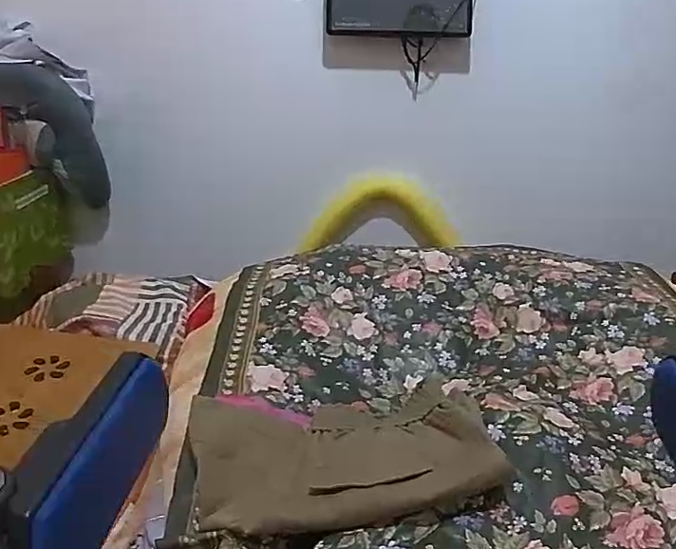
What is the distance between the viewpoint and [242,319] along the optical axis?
899mm

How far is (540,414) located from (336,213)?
3.793ft

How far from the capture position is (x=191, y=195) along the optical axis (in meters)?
1.745

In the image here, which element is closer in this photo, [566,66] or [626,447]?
[626,447]

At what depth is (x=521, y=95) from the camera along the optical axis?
5.142 ft

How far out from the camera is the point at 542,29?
1.487m

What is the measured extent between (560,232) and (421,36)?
0.746 m

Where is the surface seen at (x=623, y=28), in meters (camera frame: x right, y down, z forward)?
(0.838, -0.713, 1.464)

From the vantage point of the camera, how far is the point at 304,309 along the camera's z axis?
2.959 ft

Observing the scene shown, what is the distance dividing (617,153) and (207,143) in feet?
4.101

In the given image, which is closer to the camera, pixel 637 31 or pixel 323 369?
pixel 323 369

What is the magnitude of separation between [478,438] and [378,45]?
4.181 ft

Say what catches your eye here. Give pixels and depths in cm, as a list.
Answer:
- yellow foam arch (372, 203): 169.3 cm
- wooden lap board (8, 417): 71.1 cm

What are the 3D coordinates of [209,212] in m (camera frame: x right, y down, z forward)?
(-0.397, -0.184, 1.762)

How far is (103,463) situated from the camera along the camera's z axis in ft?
0.311

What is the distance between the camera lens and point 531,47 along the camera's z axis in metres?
1.510

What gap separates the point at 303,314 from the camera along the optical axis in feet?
2.935

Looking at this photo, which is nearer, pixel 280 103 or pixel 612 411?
pixel 612 411
